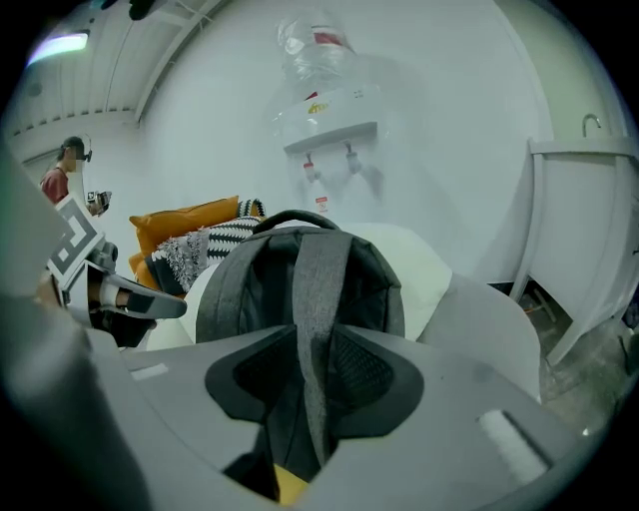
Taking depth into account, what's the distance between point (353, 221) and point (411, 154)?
approx. 42.2 cm
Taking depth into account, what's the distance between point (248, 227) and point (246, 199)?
approx. 31.7 cm
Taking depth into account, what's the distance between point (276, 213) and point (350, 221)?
approx. 56.1 cm
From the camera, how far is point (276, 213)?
approx. 83.3 cm
